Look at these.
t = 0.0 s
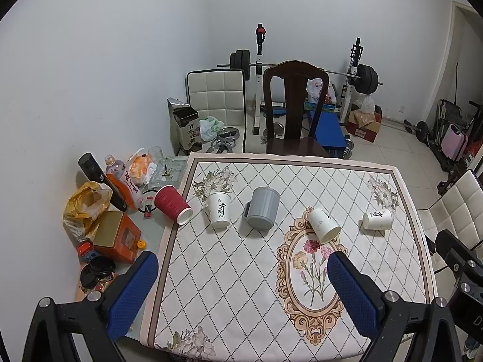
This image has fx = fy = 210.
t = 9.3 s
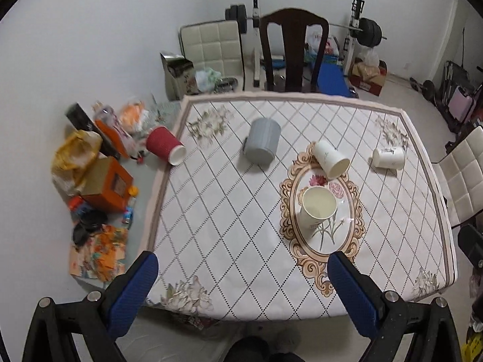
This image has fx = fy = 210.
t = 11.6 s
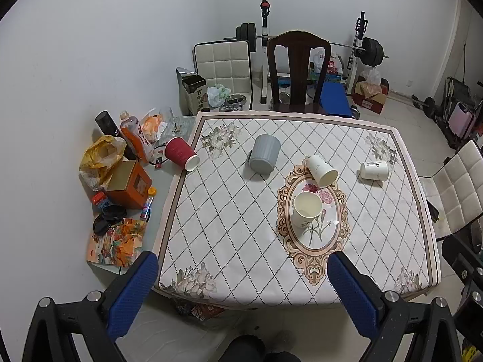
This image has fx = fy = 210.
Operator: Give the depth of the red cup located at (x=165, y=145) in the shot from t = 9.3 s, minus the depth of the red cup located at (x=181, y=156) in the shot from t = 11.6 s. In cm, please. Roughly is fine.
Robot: -11 cm.
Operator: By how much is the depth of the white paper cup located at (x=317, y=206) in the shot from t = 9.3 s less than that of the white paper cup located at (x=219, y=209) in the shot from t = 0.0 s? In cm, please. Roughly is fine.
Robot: 18 cm.
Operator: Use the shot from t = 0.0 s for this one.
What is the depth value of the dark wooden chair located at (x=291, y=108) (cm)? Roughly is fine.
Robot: Around 122 cm.
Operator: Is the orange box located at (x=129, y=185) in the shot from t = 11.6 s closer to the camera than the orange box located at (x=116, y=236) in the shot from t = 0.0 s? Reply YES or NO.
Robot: NO.
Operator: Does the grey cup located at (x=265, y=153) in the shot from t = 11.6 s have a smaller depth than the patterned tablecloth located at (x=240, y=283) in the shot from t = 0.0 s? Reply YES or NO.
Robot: NO.
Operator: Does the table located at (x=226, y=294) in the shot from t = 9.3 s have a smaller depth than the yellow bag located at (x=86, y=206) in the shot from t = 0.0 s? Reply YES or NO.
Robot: YES.
